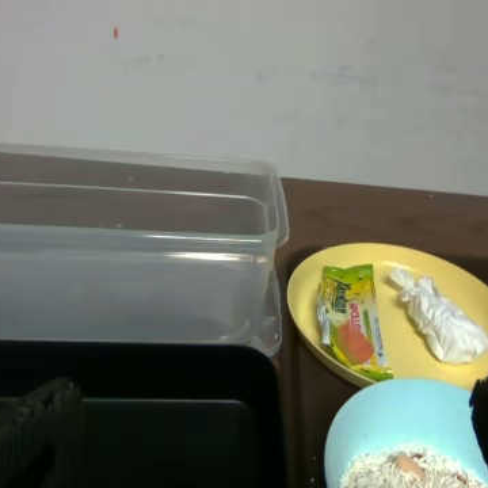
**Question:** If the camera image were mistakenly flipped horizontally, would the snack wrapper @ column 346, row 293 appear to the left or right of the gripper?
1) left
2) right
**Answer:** 1) left

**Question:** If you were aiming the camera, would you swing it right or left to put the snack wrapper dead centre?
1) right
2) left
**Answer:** 1) right

